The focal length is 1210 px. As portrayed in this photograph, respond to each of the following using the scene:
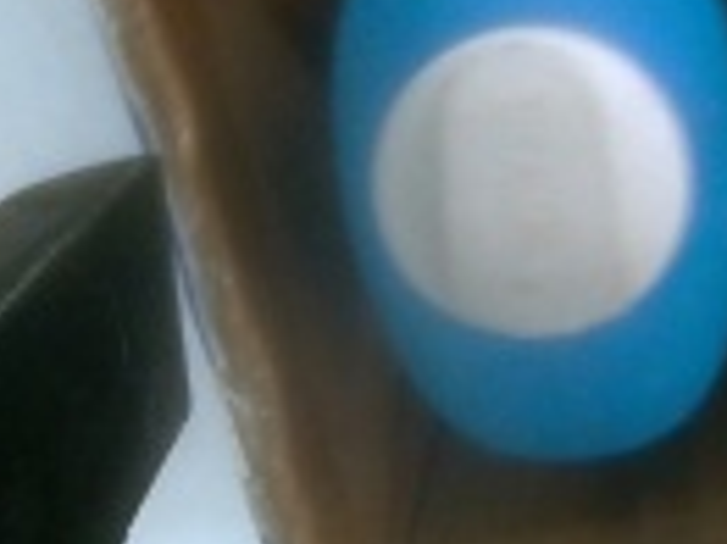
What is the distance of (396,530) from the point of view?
206 mm

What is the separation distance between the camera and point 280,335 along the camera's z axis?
0.180 metres

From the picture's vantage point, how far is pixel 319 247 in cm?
20.9

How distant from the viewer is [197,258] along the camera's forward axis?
0.545 ft

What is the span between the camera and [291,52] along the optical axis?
221 mm

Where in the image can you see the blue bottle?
(552,191)

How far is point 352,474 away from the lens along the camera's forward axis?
19.6 centimetres

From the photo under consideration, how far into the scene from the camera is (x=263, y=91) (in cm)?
19.8

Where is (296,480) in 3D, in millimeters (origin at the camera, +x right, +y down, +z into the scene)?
(-9, 29, 177)

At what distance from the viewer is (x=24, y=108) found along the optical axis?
348 mm

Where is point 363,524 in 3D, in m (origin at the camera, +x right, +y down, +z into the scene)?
(0.001, 0.040, 0.195)
